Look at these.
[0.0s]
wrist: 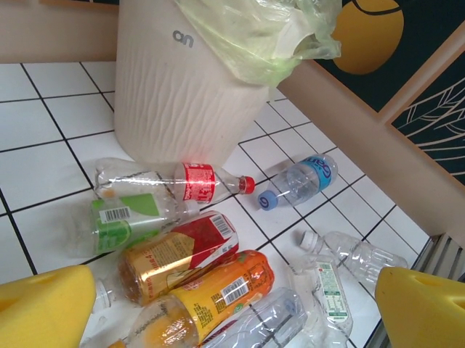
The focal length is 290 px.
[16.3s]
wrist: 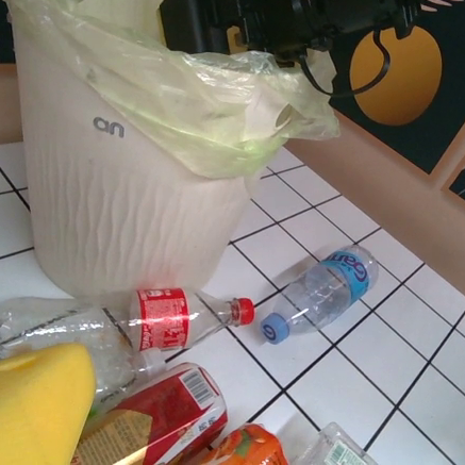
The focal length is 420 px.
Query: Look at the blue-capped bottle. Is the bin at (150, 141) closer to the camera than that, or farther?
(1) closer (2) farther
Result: (1)
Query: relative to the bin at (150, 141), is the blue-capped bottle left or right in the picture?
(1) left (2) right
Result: (2)
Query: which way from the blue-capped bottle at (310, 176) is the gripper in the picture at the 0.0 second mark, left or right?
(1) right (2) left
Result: (2)
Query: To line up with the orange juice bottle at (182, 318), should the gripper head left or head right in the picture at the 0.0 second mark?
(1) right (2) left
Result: (2)
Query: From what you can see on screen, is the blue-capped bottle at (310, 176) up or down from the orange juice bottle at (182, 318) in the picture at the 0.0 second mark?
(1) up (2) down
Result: (1)
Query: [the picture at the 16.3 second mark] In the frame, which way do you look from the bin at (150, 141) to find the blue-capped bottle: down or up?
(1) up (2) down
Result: (2)
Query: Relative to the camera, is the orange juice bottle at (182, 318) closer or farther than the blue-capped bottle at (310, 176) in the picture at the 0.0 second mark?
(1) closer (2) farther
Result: (1)
